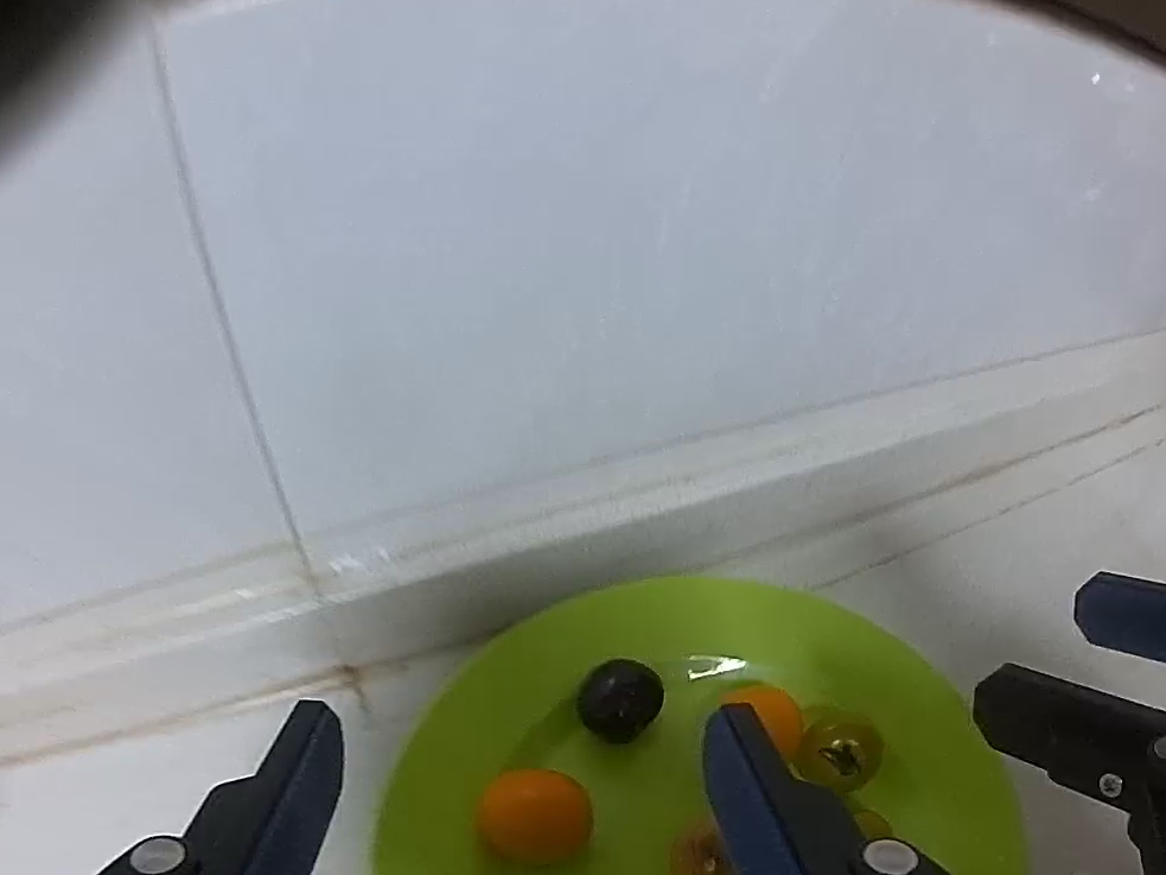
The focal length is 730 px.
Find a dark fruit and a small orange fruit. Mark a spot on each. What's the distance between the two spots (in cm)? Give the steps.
Dark fruit: at (620, 696), depth ≈ 23.8 cm
Small orange fruit: at (534, 813), depth ≈ 20.9 cm
Gap in the image plane ≈ 4.2 cm
Depth gap = 23.8 - 20.9 = 2.9 cm
Straight-line distance = √(gap in the image plane² + depth gap²) = √(4.2² + 2.9²) = 5.1 cm
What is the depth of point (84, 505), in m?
0.214
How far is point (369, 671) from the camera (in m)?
0.285
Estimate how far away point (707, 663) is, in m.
0.267
